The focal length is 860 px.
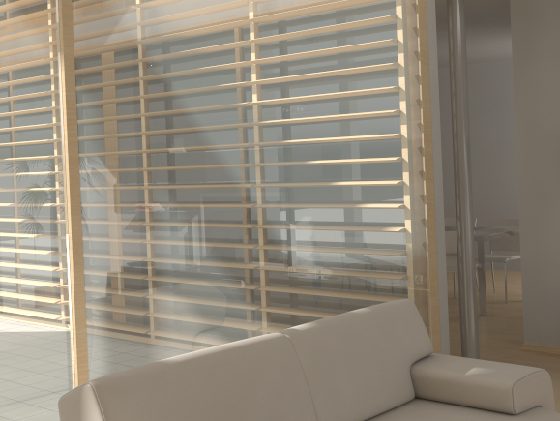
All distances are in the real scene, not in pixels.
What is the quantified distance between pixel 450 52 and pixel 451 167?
18.8 feet

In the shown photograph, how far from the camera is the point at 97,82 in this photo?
149 inches

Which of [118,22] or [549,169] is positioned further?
[549,169]

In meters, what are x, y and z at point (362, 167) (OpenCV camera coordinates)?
(0.49, -0.25, 5.06)

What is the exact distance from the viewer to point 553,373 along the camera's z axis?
228 inches

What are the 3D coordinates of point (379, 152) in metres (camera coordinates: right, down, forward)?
(0.61, -0.35, 5.18)

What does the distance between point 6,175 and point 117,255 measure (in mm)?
609

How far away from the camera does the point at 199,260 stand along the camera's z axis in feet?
13.8

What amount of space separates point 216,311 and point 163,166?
77 centimetres

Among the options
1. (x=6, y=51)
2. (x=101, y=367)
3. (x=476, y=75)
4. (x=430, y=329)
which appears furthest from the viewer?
(x=476, y=75)

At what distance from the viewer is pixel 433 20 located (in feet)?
18.3

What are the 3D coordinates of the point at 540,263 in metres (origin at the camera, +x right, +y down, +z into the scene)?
(1.97, 0.41, 6.39)

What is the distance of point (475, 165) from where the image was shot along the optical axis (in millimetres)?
11083

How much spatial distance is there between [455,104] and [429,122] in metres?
0.33

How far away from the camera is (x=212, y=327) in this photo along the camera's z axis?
426 centimetres

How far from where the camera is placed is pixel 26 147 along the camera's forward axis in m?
3.58

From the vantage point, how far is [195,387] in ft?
10.1

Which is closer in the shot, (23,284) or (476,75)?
(23,284)

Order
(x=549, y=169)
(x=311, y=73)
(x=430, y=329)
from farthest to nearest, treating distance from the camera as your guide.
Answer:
1. (x=549, y=169)
2. (x=430, y=329)
3. (x=311, y=73)

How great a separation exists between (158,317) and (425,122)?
236 centimetres

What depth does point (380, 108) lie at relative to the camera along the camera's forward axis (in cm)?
519

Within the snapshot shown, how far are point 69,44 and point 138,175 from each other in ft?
2.14

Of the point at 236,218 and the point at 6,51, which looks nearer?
the point at 6,51
